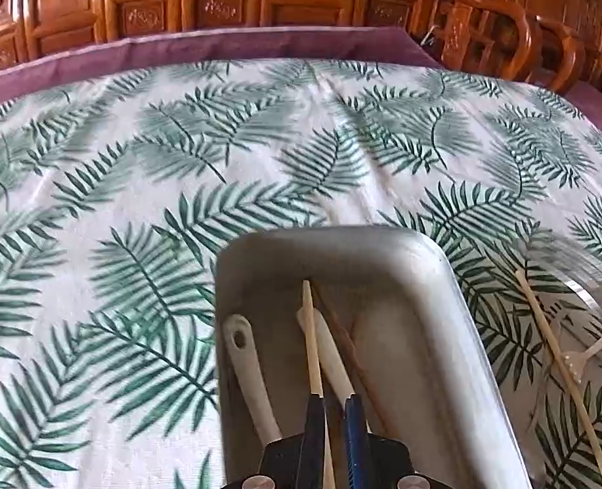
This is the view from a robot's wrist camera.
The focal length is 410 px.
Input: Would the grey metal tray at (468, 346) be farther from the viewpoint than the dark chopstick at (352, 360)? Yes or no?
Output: No
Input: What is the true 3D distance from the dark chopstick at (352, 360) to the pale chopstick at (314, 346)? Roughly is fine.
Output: 1 in
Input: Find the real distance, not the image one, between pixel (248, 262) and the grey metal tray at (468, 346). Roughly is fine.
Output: 5 in
